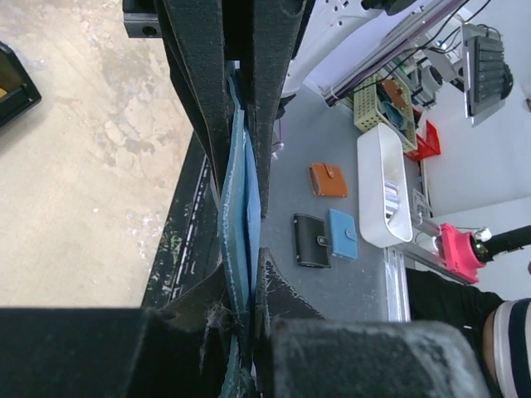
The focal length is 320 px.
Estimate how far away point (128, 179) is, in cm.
48.7
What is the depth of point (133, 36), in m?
0.141
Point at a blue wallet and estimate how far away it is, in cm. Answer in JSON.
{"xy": [342, 234], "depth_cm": 71.1}
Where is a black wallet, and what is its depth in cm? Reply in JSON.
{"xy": [312, 240], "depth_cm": 64.5}
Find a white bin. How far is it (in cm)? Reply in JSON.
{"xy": [383, 186], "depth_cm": 77.0}
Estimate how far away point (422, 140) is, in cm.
296.4
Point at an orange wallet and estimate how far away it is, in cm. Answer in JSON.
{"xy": [328, 179], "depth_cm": 74.8}
